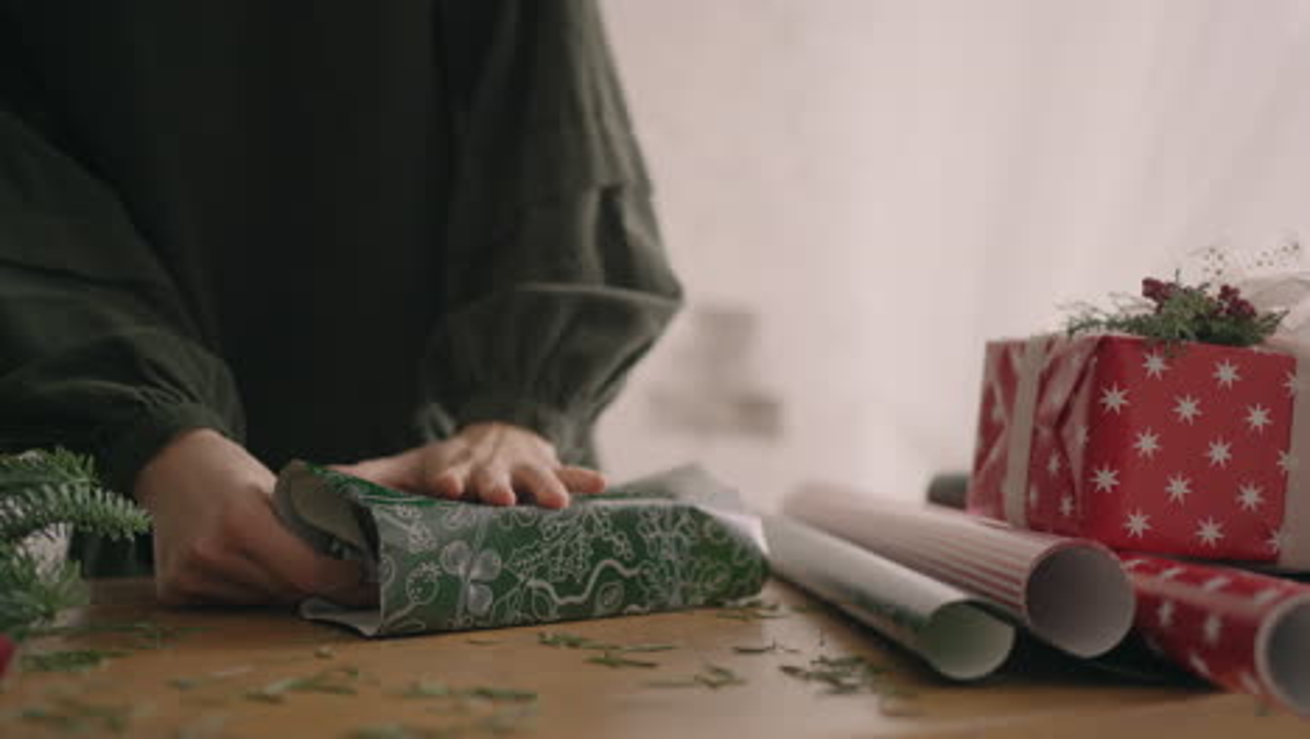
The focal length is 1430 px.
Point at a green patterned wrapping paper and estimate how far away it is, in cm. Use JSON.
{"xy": [527, 552], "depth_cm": 79.0}
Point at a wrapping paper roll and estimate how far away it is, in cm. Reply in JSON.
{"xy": [989, 564], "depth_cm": 76.1}
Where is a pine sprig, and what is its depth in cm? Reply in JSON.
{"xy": [1185, 317], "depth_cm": 81.1}
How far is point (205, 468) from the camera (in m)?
0.847
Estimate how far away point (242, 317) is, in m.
1.216
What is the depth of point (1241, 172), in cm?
105.3
